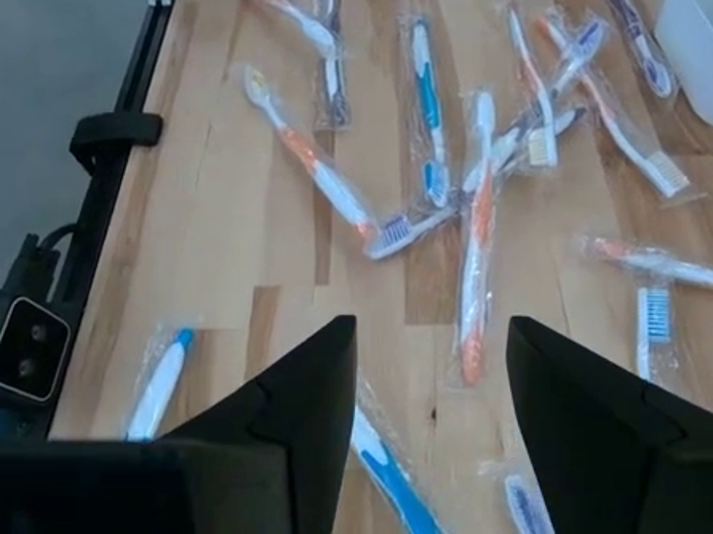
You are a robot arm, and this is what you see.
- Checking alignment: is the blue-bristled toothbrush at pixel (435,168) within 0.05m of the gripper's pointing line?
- yes
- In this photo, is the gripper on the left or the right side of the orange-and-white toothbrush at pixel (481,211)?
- left
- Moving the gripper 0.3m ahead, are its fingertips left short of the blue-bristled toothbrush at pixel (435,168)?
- no
